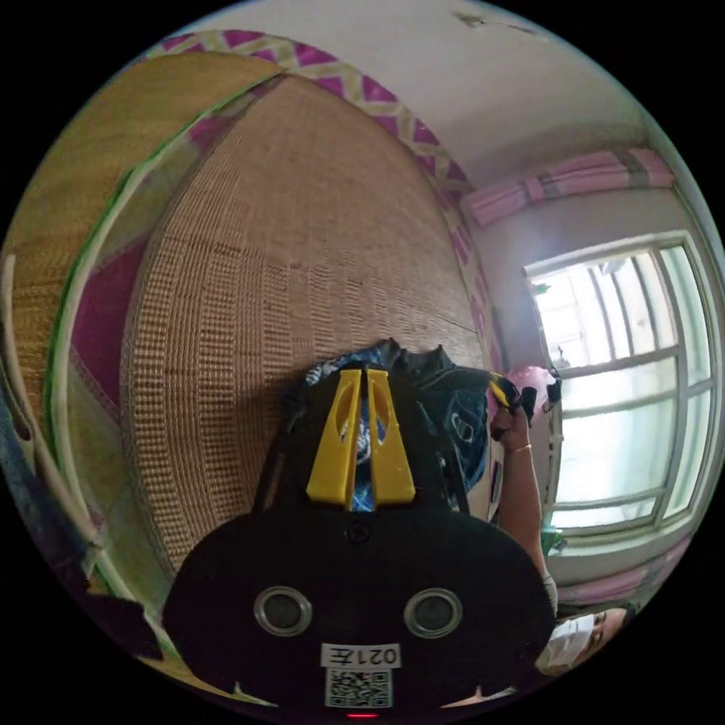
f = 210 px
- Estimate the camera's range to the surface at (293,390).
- 199 millimeters or so.
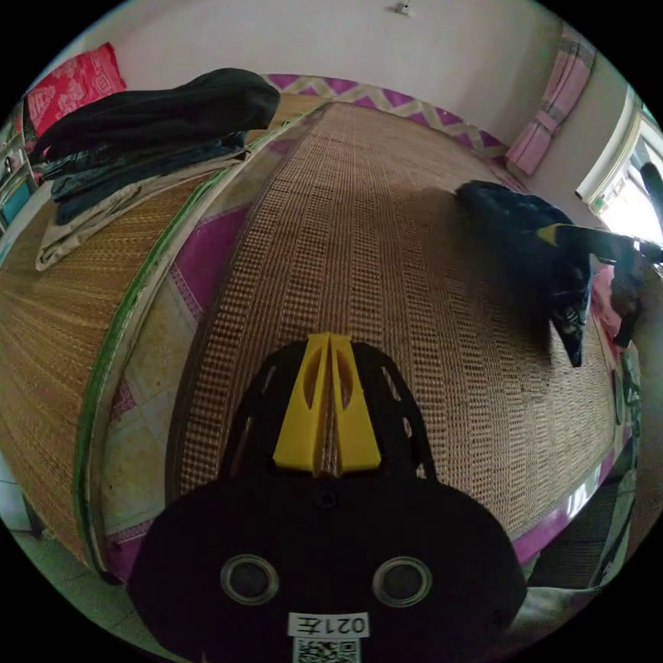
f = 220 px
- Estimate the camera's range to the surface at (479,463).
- 157 millimeters or so.
